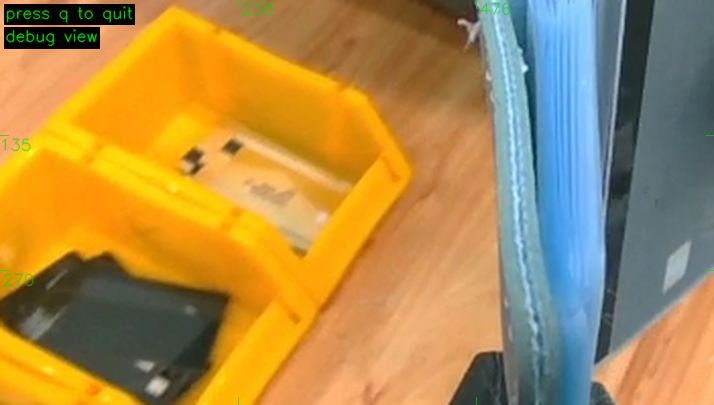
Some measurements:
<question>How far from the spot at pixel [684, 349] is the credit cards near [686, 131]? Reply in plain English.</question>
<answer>The 3D distance between the credit cards near [686, 131] and the spot at pixel [684, 349] comes to 45.2cm.</answer>
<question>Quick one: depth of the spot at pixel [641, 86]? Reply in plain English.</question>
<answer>The camera depth at the spot at pixel [641, 86] is 13.5cm.</answer>
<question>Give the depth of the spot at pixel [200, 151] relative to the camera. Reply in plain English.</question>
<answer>The camera sees the spot at pixel [200, 151] at a depth of 63.0cm.</answer>
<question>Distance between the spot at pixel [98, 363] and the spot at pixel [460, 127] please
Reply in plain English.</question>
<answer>The distance of the spot at pixel [98, 363] from the spot at pixel [460, 127] is about 29.5cm.</answer>
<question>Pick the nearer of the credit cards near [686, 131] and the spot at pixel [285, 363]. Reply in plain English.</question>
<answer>Checking the credit cards near [686, 131] against the spot at pixel [285, 363], the one with less depth is the credit cards near [686, 131].</answer>
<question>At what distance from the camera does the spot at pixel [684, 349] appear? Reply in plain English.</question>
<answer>The camera is separated from the spot at pixel [684, 349] by 55.9cm.</answer>
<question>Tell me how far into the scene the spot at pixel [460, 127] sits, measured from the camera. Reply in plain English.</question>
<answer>The image puts the spot at pixel [460, 127] at a depth of 66.2cm.</answer>
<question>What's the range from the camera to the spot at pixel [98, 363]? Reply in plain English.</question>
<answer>From the viewpoint of this photo, the spot at pixel [98, 363] is 53.5cm away.</answer>
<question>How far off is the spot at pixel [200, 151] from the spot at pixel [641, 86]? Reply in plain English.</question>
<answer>Measured in 3D, the distance from the spot at pixel [641, 86] to the spot at pixel [200, 151] is 51.6cm.</answer>
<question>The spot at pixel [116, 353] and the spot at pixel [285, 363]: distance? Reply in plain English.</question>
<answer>The segment joining the spot at pixel [116, 353] and the spot at pixel [285, 363] has a length of 9.4cm.</answer>
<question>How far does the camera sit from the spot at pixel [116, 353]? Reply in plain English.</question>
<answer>The camera sees the spot at pixel [116, 353] at a depth of 53.8cm.</answer>
